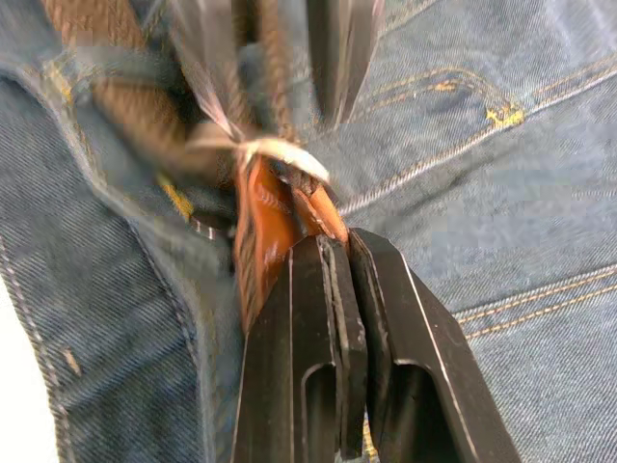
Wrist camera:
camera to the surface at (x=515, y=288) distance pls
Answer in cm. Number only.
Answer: 14.8
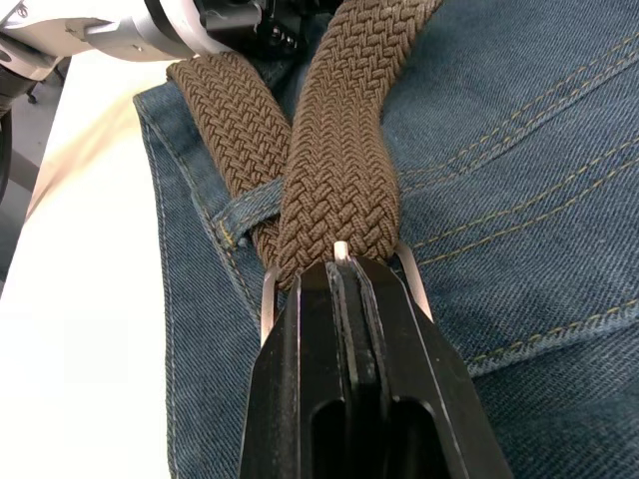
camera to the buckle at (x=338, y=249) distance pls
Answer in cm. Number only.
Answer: 9.7
